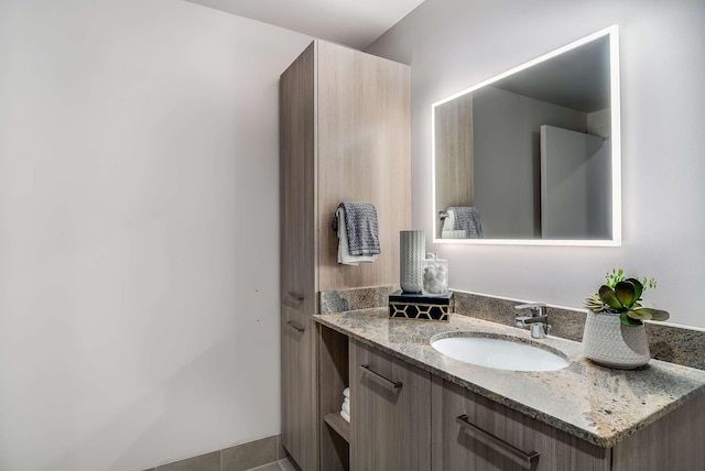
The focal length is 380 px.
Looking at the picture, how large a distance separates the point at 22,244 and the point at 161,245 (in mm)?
530

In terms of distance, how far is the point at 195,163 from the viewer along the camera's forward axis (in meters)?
1.98

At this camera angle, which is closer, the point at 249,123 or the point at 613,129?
the point at 613,129

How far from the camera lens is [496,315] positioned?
1.58m

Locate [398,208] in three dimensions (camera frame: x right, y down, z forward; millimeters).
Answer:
(243, -143, 2029)

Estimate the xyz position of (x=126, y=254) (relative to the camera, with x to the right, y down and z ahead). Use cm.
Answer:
(-108, 9, 182)

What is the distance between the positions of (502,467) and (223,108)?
6.52 feet

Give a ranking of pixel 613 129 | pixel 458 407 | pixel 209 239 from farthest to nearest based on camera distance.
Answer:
pixel 209 239
pixel 613 129
pixel 458 407

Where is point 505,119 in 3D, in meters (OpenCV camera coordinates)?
(0.64, -0.48, 1.60)

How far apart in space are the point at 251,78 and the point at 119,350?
1.55 metres

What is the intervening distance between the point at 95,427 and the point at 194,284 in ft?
2.49

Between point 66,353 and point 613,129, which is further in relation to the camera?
point 66,353

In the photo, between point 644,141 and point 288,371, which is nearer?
point 644,141

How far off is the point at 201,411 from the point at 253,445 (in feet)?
1.19

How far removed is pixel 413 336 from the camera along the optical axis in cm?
138

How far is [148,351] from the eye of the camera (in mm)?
1869

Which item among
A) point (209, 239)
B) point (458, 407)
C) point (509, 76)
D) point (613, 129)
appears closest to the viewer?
point (458, 407)

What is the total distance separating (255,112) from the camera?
2.15 m

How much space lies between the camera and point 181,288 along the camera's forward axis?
195cm

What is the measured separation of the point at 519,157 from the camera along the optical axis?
153cm

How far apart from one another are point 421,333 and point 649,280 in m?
0.73

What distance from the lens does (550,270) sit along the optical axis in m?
1.42

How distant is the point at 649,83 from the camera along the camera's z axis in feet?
3.79
